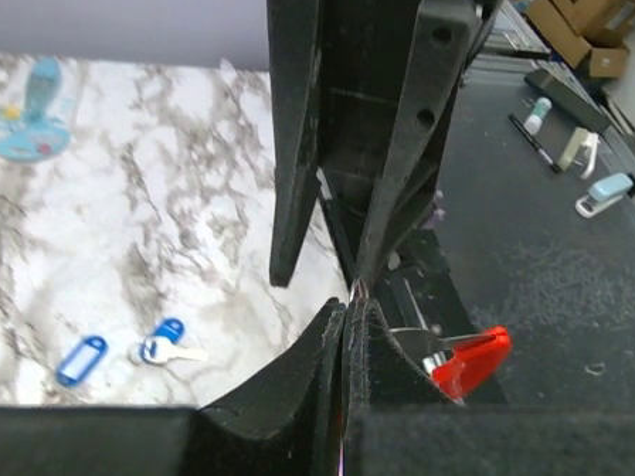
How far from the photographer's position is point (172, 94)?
0.727 metres

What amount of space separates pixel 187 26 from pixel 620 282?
26.50 inches

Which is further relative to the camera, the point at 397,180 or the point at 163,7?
the point at 163,7

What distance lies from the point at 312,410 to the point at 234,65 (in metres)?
0.803

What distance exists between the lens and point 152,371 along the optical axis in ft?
1.624

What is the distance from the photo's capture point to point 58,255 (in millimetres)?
547

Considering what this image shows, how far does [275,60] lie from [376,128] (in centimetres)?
5.9

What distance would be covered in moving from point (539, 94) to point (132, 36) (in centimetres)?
66.1

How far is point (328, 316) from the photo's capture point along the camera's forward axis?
0.416ft

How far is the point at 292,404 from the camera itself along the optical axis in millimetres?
78

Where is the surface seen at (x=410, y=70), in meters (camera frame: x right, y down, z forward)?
(0.036, -0.066, 0.215)

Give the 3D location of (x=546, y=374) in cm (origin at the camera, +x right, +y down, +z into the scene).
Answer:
(25.1, 15.0, 58.5)

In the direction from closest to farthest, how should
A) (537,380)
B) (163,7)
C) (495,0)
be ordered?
(495,0), (537,380), (163,7)

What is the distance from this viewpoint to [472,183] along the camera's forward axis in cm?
75.5

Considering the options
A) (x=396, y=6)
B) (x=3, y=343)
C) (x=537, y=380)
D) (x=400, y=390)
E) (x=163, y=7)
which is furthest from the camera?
(x=163, y=7)

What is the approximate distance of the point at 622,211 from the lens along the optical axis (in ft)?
2.625

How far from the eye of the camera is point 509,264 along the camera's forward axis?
67.7cm

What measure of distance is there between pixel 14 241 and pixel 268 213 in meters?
0.246

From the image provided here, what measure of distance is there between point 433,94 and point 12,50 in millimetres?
696

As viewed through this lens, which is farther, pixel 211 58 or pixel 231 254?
pixel 211 58

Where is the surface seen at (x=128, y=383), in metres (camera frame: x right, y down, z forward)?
(-0.158, 0.122, 0.485)

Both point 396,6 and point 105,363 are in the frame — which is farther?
point 105,363

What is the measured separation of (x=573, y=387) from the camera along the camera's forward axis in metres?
0.583
